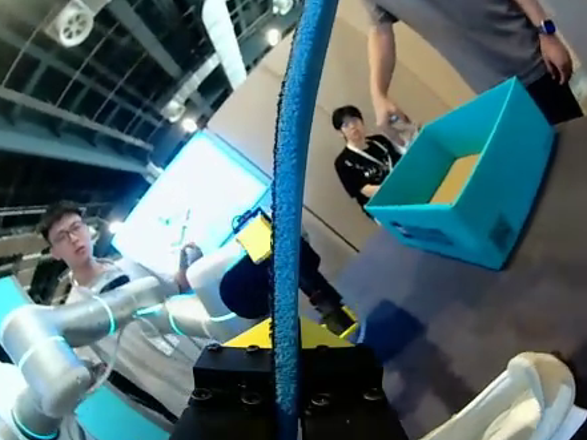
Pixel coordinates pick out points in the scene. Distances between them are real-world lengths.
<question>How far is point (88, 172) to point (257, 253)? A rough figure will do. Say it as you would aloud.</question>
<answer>Six hundred thirteen centimetres.</answer>
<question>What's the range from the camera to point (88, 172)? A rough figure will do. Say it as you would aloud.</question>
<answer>Four hundred fifty-seven centimetres.</answer>
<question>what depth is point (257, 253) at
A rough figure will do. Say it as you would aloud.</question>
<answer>Nineteen centimetres.</answer>
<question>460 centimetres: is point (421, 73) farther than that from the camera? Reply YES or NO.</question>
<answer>NO.</answer>
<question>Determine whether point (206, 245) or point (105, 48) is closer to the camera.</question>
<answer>Point (206, 245).</answer>
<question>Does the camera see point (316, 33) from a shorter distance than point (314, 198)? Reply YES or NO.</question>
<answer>YES.</answer>
